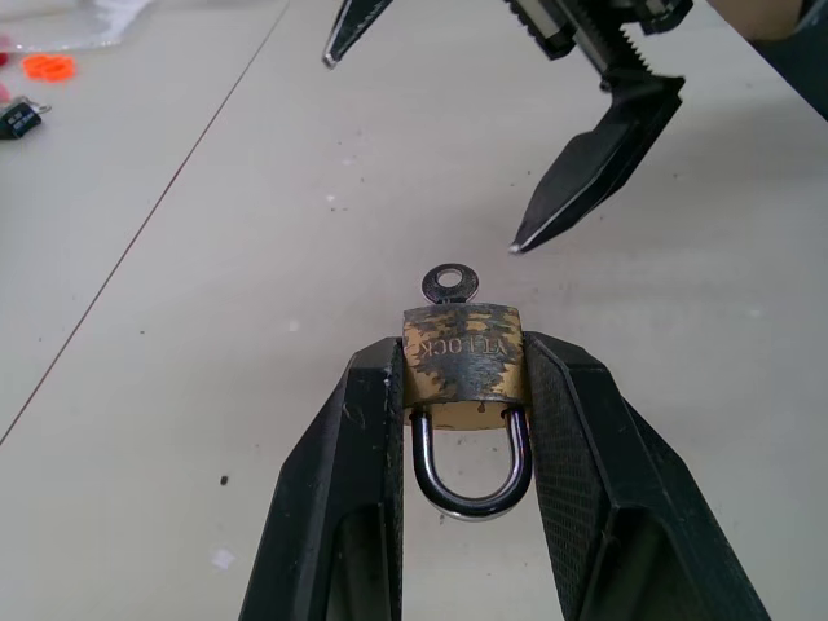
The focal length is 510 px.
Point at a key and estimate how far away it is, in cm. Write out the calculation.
Position in the image: (448, 282)
Edges: (422, 283), (478, 283)
Size in pixels = 478 - 422 = 56 px
Real size ≈ 1.3 cm
Depth = focal length * real size / size in pixels = 510 * 1.3 / 56 = 11.8 cm
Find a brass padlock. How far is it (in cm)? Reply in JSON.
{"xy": [462, 357], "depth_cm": 9.1}
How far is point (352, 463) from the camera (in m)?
0.06
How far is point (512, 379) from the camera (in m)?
0.09
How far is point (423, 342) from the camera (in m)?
0.09
